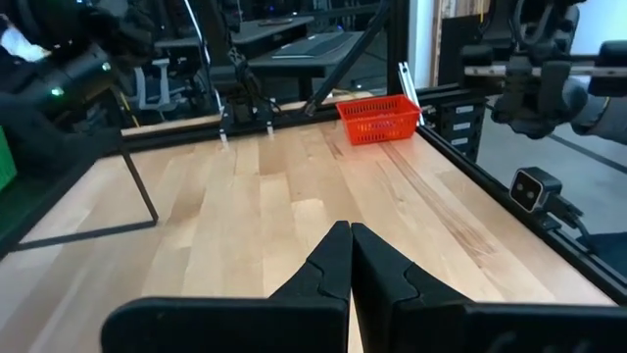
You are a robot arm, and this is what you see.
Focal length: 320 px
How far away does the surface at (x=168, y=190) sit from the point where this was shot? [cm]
57.3 centimetres
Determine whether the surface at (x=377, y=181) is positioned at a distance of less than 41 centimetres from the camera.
nope
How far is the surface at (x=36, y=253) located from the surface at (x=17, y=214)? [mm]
275 millimetres
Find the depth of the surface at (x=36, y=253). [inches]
18.1 inches
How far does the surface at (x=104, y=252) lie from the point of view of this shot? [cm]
44.6 centimetres
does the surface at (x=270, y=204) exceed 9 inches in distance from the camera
yep
